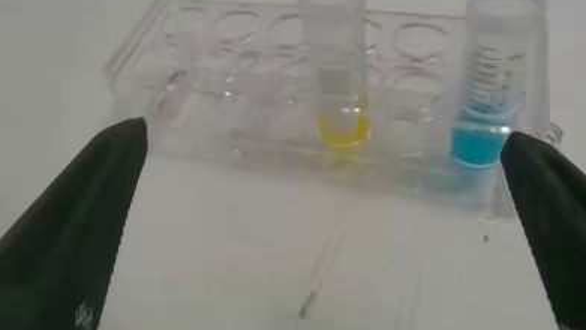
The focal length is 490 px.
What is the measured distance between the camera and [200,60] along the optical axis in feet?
1.277

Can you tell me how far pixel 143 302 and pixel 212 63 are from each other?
19.6 centimetres

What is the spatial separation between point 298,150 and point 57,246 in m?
0.242

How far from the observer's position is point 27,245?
3.16 inches

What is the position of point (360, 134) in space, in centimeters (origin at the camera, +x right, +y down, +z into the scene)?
(3.9, -1.8, 28.4)

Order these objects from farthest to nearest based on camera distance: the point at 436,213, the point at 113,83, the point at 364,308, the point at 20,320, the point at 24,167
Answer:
the point at 113,83 > the point at 24,167 > the point at 436,213 > the point at 364,308 > the point at 20,320

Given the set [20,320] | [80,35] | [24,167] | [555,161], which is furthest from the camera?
[80,35]

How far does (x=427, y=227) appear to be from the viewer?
28.1cm

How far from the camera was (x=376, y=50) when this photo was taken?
37.3 centimetres

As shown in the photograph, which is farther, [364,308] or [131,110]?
[131,110]

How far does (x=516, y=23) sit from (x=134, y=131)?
6.85 inches

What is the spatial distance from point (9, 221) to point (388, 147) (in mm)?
250

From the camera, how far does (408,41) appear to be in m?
0.377

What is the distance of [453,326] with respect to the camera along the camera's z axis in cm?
24.7

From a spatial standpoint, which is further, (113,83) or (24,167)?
(113,83)

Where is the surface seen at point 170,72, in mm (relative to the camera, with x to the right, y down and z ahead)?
(-98, -73, 385)

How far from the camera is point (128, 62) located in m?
0.398

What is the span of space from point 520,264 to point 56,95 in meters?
0.352

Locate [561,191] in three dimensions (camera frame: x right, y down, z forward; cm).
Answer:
(5.3, 0.5, 9.6)

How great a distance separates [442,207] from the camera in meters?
0.287

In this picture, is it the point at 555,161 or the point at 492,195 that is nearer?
the point at 555,161

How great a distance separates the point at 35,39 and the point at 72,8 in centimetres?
4.9

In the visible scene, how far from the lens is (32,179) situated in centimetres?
33.2
